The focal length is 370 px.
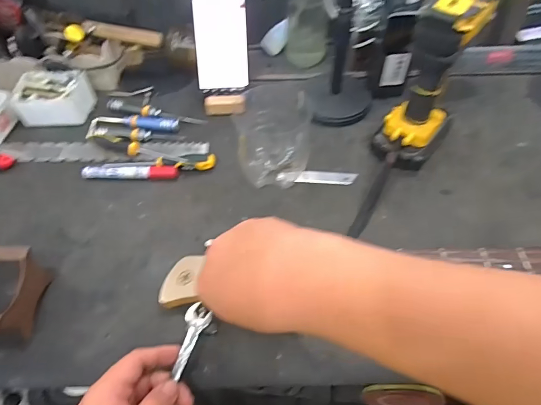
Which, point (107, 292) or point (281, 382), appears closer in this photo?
point (281, 382)

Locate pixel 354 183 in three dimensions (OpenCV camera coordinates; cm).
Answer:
(11.2, -2.4, 50.6)

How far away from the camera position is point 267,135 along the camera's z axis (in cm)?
51.4

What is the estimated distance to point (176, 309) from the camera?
0.39 m

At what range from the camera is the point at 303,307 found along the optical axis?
0.23 metres

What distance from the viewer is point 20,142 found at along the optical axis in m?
0.56

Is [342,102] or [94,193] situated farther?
[342,102]

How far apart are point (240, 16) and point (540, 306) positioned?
521 millimetres

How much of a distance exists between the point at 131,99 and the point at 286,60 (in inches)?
10.99

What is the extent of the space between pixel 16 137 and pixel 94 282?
31.3cm

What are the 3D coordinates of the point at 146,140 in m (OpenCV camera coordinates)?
(-0.187, -0.092, 0.550)

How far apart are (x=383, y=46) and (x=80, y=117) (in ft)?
1.55

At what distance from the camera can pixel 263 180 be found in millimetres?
503

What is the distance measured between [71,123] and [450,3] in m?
0.53

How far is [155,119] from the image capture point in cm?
56.8

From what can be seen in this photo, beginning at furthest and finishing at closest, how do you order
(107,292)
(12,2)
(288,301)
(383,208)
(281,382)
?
(12,2) → (383,208) → (107,292) → (281,382) → (288,301)

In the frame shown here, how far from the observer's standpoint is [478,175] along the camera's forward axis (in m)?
0.51

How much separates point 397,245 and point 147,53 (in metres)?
0.55

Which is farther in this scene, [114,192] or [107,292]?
[114,192]

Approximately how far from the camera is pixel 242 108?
57.9cm

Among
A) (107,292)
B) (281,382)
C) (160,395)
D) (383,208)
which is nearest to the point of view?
(160,395)

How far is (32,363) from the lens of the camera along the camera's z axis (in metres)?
0.37

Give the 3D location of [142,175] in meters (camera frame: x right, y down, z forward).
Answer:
(-0.178, -0.037, 0.505)
